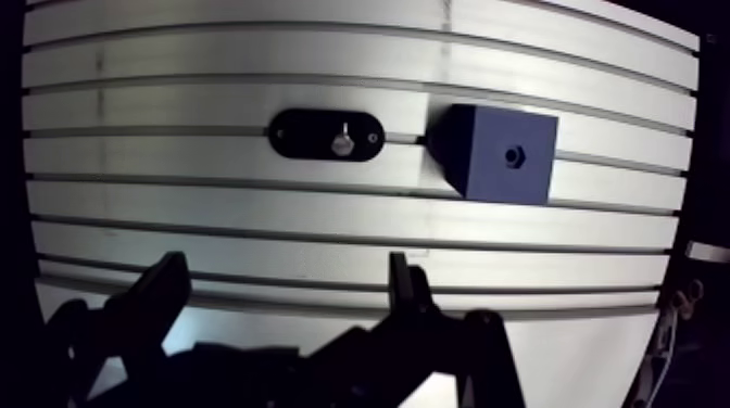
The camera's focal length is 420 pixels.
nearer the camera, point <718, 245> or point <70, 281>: point <70, 281>
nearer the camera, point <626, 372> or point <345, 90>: point <345, 90>
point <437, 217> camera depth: 15.7 in
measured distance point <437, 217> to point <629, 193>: 9.0 in
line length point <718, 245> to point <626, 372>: 68.0 in
